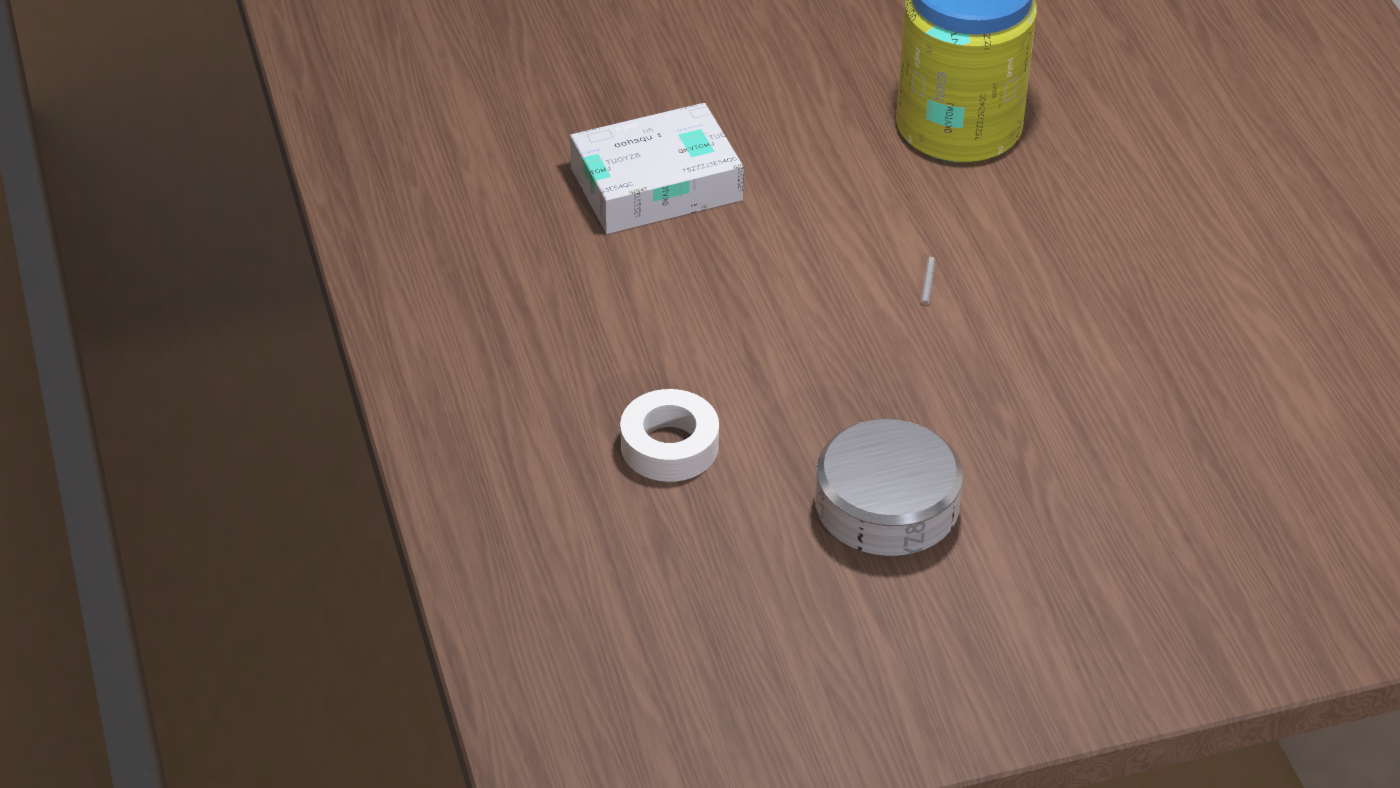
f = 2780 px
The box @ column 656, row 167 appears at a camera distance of 1.81 m.
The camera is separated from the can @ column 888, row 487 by 1.61 m.
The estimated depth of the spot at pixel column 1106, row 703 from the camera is 1.54 m.
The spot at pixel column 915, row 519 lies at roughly 1.59 m from the camera.
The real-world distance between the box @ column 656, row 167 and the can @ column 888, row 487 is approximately 0.32 m.
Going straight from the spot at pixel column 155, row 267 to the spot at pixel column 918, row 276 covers 1.51 m.
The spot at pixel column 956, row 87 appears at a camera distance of 1.81 m.
